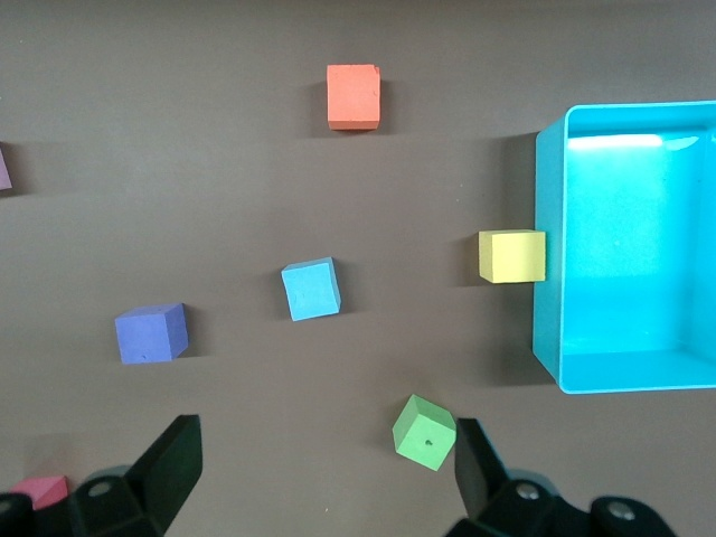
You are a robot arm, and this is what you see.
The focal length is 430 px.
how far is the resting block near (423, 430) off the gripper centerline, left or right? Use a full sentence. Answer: The left-right offset of the resting block near (423, 430) with respect to the end effector is 9.4cm to the right.
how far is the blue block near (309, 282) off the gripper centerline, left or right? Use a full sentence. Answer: The left-right offset of the blue block near (309, 282) with respect to the end effector is 4.7cm to the left.
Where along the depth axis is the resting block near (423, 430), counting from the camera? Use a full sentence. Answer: The image puts the resting block near (423, 430) at a depth of 54.6cm.
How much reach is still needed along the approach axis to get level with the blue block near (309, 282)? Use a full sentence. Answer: The forward offset of the blue block near (309, 282) from the gripper's fingertips along the gripper's axis is 35.7cm.
